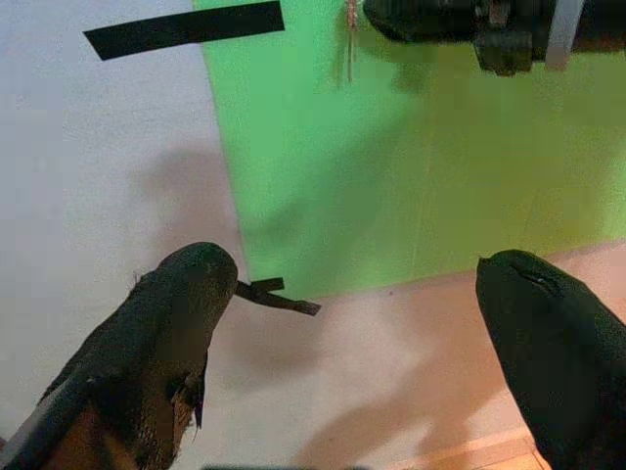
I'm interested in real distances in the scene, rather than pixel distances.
distance from point column 552, row 352 to point column 426, row 64 is roughly 25.5 cm
distance from point column 208, row 310 to point column 257, row 272 is roughly 28.6 cm
distance from point column 329, row 273 to point column 274, row 134 is roughly 15.4 cm
The range from the camera to point column 329, row 273 is 38.9 cm.
